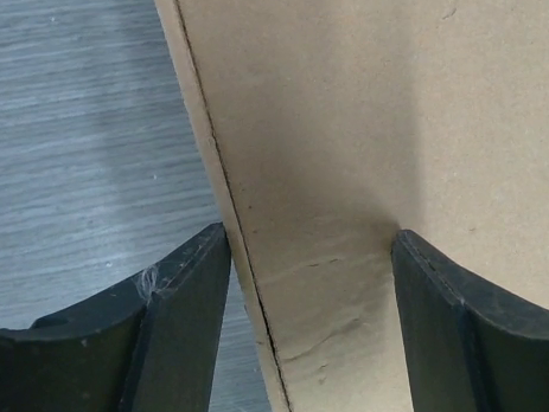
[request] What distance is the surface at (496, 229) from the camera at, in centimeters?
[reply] It's roughly 15.2 cm from the lens.
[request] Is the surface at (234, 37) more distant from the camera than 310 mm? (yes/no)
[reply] No
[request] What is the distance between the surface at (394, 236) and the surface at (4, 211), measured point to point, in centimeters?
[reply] Close to 15.6 cm.
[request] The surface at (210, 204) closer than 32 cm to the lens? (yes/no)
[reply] Yes
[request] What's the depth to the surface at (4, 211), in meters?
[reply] Roughly 0.198 m.
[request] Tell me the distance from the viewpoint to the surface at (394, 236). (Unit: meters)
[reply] Looks like 0.151 m.
